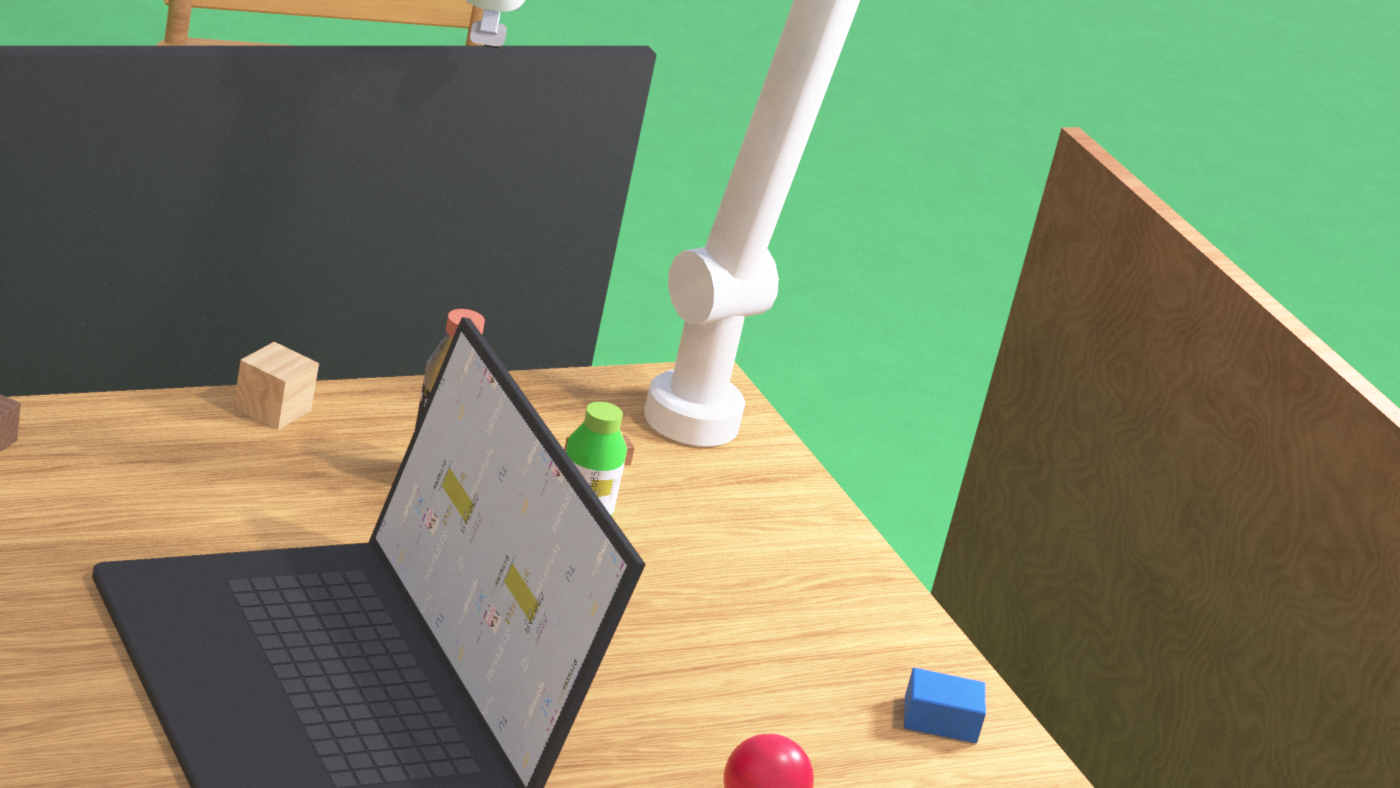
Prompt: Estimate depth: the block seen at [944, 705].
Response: 2.41 m

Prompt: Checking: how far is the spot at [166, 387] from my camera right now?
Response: 2.99 m

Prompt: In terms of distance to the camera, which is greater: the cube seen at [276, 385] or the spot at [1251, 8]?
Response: the spot at [1251, 8]

